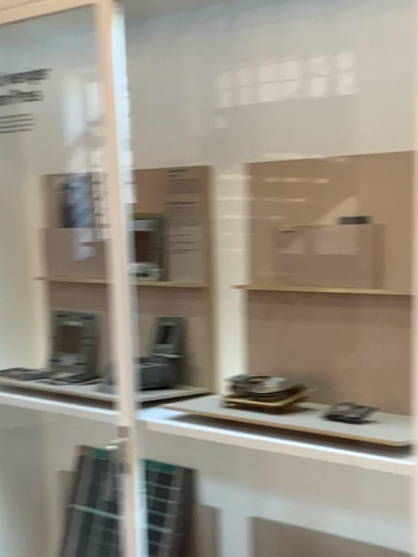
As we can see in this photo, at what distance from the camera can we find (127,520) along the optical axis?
2.37 metres

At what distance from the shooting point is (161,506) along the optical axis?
285 centimetres

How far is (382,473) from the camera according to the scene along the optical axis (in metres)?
2.10

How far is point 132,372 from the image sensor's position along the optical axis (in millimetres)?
2848

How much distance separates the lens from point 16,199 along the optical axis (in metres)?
3.27

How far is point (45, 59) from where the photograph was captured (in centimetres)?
317

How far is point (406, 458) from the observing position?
1917 millimetres

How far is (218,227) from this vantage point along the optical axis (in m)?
2.70

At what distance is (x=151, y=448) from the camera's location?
102 inches

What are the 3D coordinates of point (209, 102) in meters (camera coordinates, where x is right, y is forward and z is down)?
(0.00, 2.71, -0.45)

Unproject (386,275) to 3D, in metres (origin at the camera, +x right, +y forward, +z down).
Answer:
(0.40, 2.29, -0.01)

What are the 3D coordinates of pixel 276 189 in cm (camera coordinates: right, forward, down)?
(17, 256, -22)
